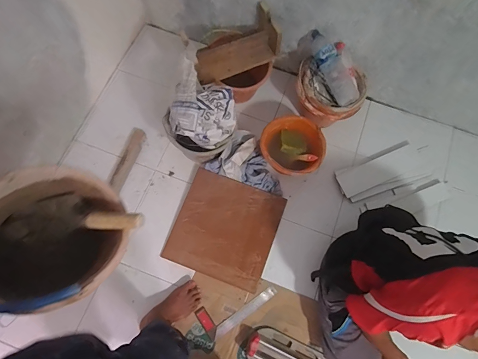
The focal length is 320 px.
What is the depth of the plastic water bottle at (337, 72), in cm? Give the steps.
Edges: (314, 29), (351, 103)
Real size ≈ 32.9 cm
Size in the image = sqrt((351 - 314)^2 + (103 - 29)^2) = 83 px
Distance from the camera = focal length * real size / size in the image = 320 * 32.9 / 83 = 126.8 cm
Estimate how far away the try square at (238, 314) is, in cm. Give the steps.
Edges: (203, 327), (273, 287)
Real size ≈ 31.4 cm
Size in the image = sqrt((273 - 203)^2 + (327 - 287)^2) = 81 px
Distance from the camera = focal length * real size / size in the image = 320 * 31.4 / 81 = 124.0 cm
